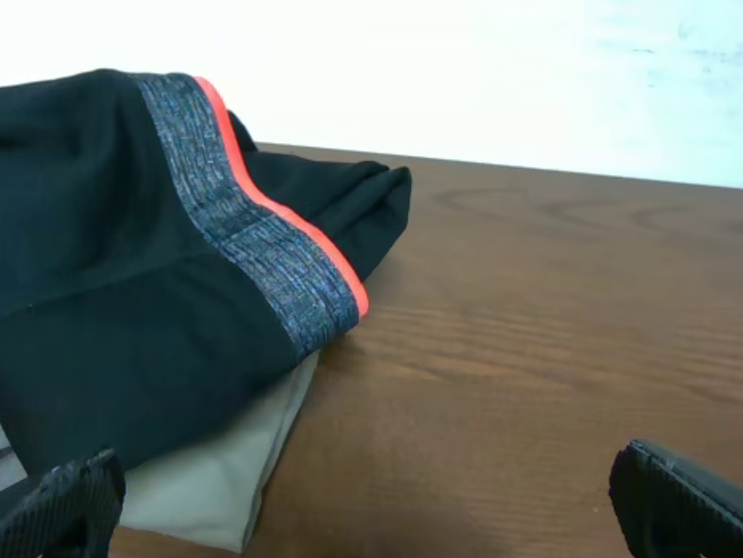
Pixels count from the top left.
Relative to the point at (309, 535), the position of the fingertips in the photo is higher.
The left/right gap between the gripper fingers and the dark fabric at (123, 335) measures 9.1 centimeters left.
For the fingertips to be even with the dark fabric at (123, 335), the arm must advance 9.3 centimeters.
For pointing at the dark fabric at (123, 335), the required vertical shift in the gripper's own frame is down.
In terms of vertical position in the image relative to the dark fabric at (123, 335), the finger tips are further down.
